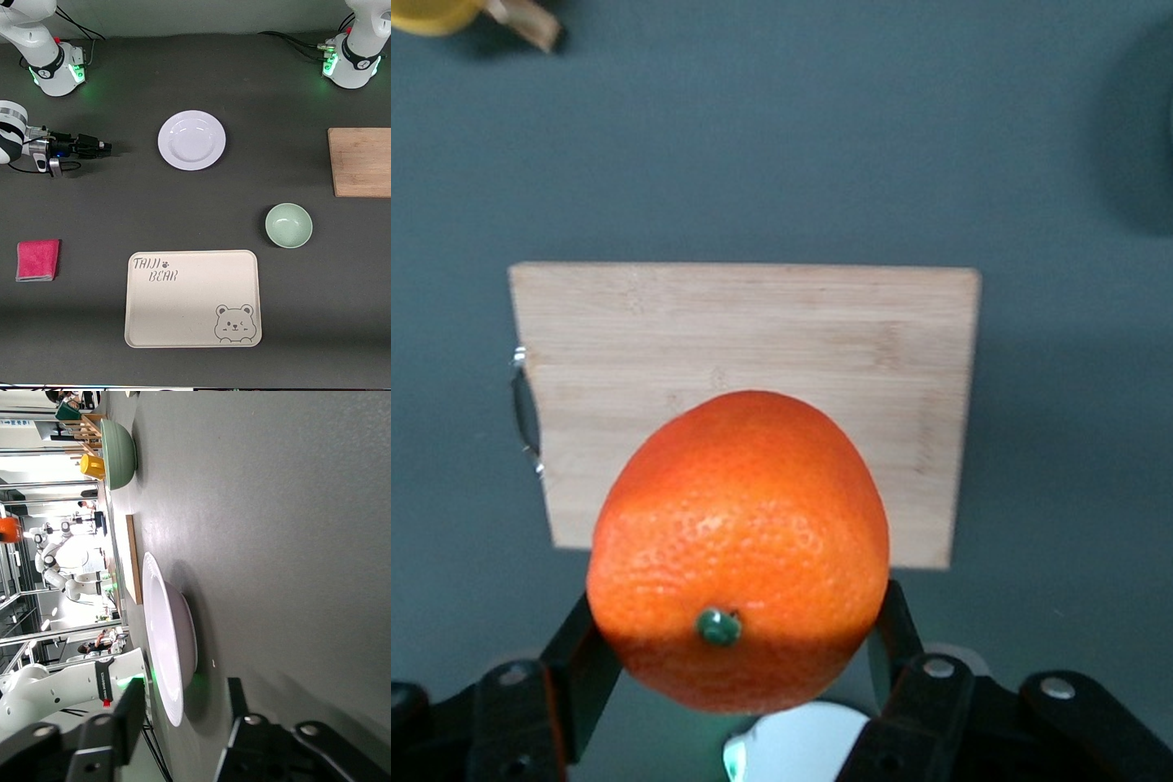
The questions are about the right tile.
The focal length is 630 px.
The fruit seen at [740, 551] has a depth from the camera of 4.6 inches.
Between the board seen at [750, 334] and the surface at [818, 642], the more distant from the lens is the board seen at [750, 334].
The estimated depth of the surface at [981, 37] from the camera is 15.2 inches.
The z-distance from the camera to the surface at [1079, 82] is 15.3 inches.
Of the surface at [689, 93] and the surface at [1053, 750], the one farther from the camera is the surface at [689, 93].
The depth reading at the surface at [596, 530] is 5.1 inches.
